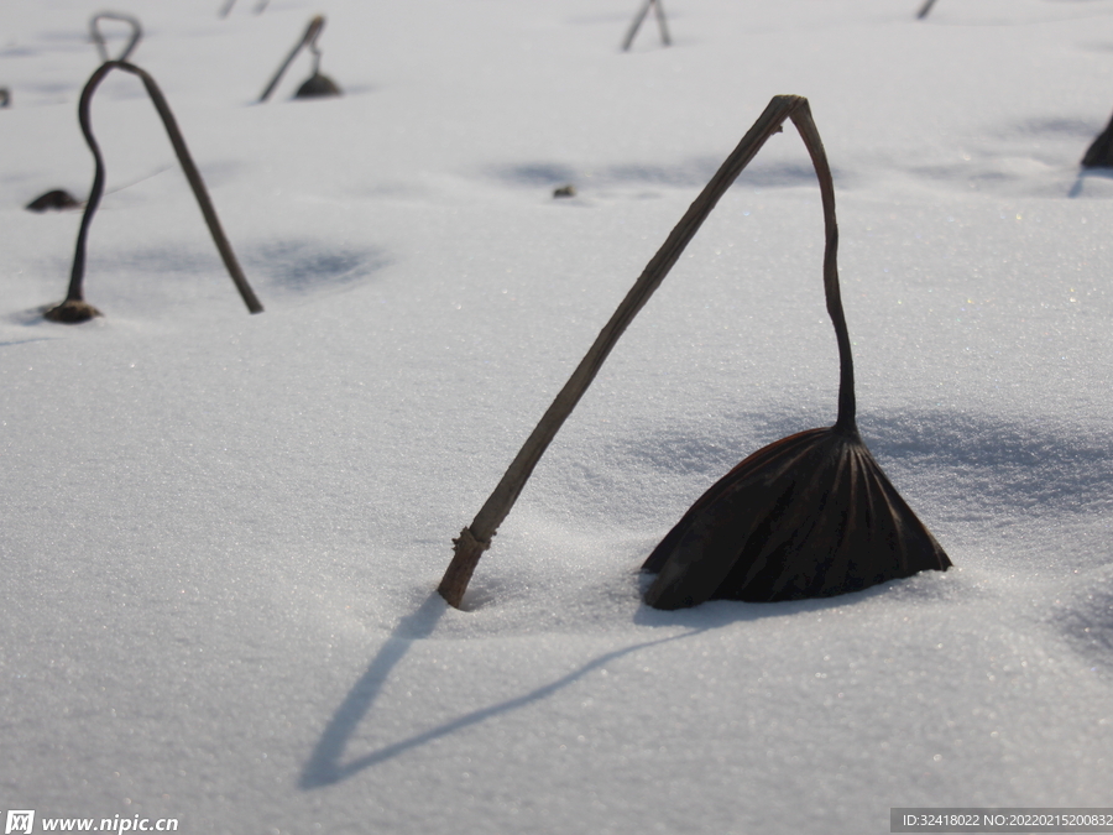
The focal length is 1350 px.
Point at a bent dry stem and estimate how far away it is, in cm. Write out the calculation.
Position in the image: (626, 316)
Edges: (440, 593), (816, 129)
Apparent size = sqrt((816 - 440)^2 + (593 - 129)^2) = 597 px
True size: about 20.0 cm
Depth = focal length * true size / apparent size = 1350 * 20.0 / 597 = 45.2 cm
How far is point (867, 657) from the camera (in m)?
0.428
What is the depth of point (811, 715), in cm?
40.9
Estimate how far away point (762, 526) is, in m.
0.469
